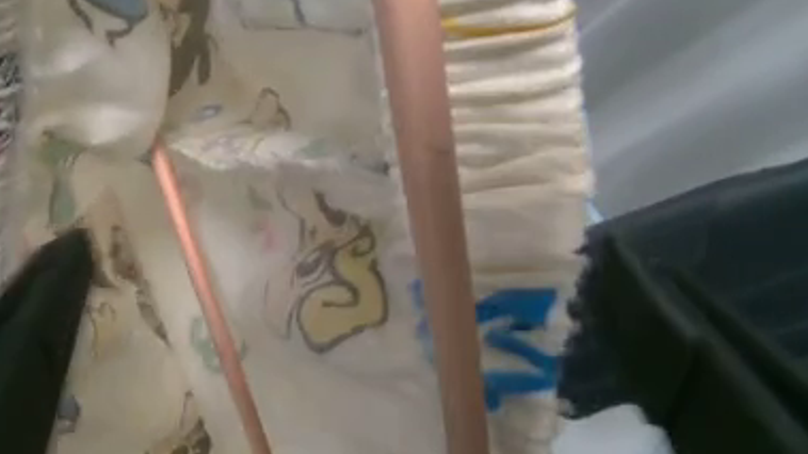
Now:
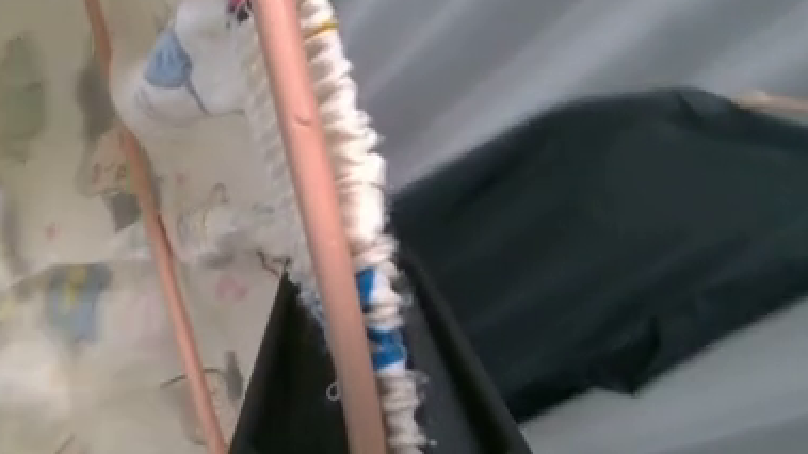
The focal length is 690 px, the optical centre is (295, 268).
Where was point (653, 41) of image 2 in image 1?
out of view
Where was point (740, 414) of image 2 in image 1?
out of view
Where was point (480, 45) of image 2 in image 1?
out of view
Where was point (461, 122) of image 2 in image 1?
[756, 41]
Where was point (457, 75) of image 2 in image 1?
out of view
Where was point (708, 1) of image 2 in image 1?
out of view
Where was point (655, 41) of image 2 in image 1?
out of view
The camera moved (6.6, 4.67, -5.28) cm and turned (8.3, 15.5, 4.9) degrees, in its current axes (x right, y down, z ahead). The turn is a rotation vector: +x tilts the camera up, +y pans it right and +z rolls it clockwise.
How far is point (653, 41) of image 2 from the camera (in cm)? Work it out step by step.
Same point in image 1: out of view, so can't triangulate
Depth by eye ≈ 103.9 cm
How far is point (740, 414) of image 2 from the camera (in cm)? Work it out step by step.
Same point in image 1: out of view, so can't triangulate
Depth by eye ≈ 99.0 cm
